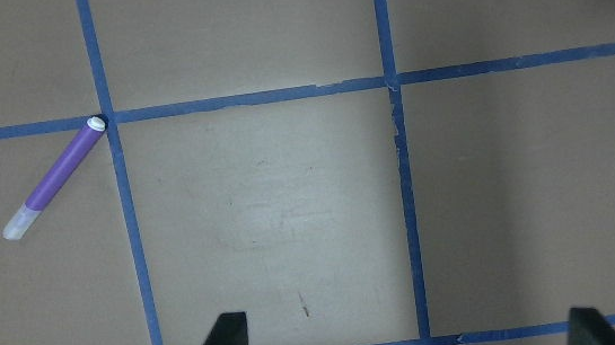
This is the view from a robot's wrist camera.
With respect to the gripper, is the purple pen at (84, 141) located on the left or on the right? Left
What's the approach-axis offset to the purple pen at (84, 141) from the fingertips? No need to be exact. 11in
